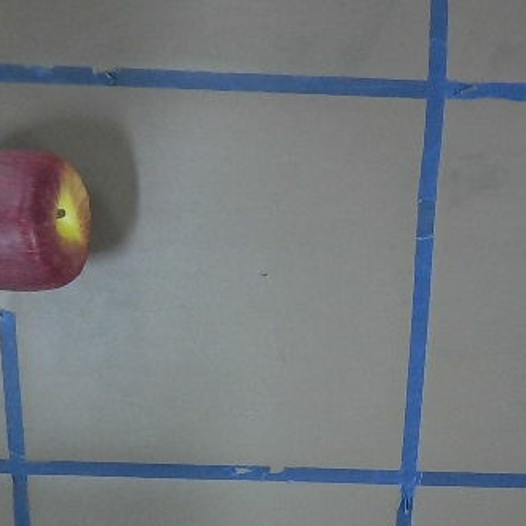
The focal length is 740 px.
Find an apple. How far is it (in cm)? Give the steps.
Position in the image: (5, 212)
Opposite edges: (6, 150), (6, 289)
Size in pixels = 289 - 150 = 139 px
True size ≈ 6.9 cm
Distance = focal length * true size / size in pixels = 740 * 6.9 / 139 = 36.7 cm
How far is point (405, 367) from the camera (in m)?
0.45
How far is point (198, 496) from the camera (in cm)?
47.3
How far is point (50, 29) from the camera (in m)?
0.40
